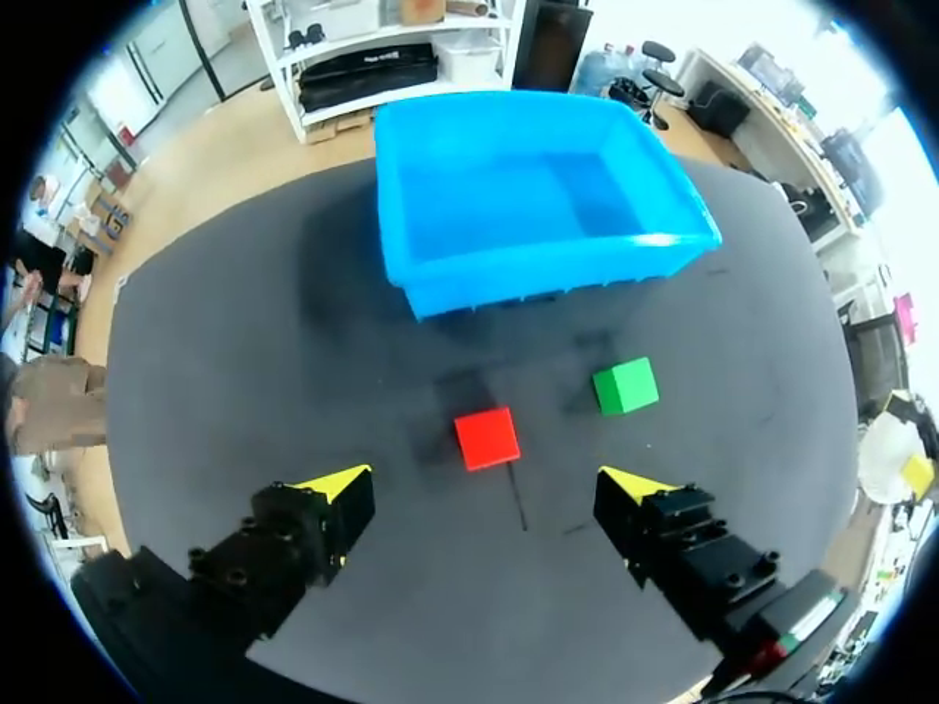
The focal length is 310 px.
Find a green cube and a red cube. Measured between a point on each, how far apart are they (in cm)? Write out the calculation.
Green cube: pixel (627, 385), depth ~ 17.4 cm
Red cube: pixel (484, 437), depth ~ 16.3 cm
Difference in the image plane ~ 9.1 cm
Depth difference = 17.4 - 16.3 = 1.1 cm
Distance = sqrt(difference in the image plane**2 + depth difference**2) = sqrt(9.1**2 + 1.1**2) = 9.2 cm
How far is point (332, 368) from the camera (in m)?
0.191
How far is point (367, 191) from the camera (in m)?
0.229
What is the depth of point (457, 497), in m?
0.177
